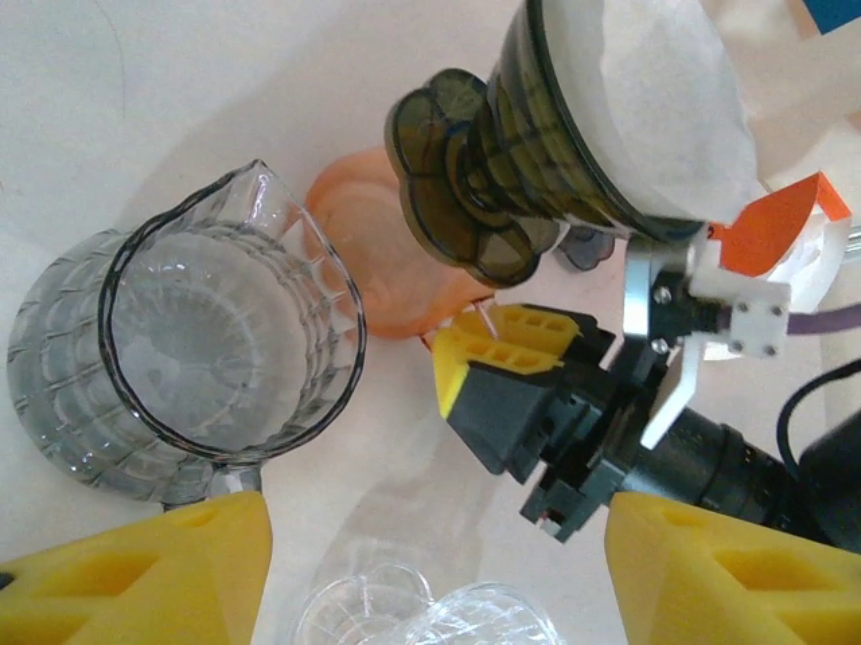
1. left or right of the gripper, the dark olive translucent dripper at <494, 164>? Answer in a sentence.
Aligning the TCP with the dark olive translucent dripper at <494, 164> requires a shift to the right.
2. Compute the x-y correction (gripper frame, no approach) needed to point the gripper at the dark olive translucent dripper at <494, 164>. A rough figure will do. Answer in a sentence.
The sideways and vertical offset from the gripper's axis to the dark olive translucent dripper at <494, 164> is 2 cm to the right and 4 cm up.
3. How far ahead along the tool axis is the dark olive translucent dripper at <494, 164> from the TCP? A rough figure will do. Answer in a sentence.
The remaining forward travel before the fingers are even with the dark olive translucent dripper at <494, 164> is 13 cm.
